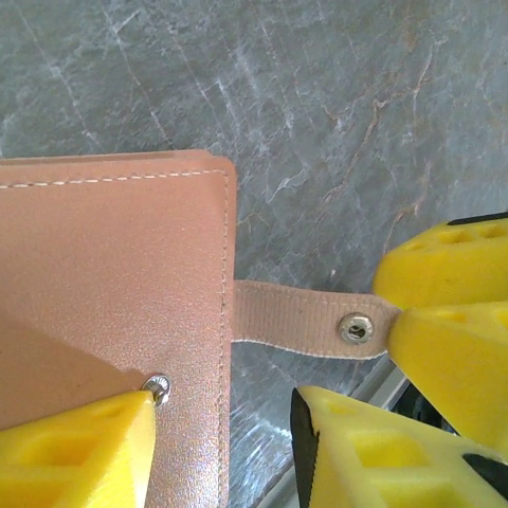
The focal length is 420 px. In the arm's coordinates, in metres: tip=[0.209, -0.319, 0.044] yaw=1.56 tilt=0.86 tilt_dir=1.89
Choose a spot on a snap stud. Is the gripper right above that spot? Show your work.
Snap stud: at (158, 388)
Where the gripper would land: (200, 399)
Gap right in the picture: about -0.010 m
Gap up in the picture: about 0.006 m
Picture right, in the arm's axes = (cos(yaw), sin(yaw)) = (cos(1.56), sin(1.56)) = (0.011, 1.000)
Picture up, in the arm's axes = (-sin(yaw), cos(yaw)) = (-1.000, 0.011)
Move = gap right * picture right + gap up * picture up = -0.010 * (0.011, 1.000) + 0.006 * (-1.000, 0.011) = (-0.006, -0.010) m
Target = tip + move = (0.209, -0.319) + (-0.006, -0.010) = (0.203, -0.329) m
Length of the move = sqrt((-0.006)^2 + (-0.010)^2) = 0.012 m
Lined up (within 0.02 m)? 0.012 < 0.02, so yes
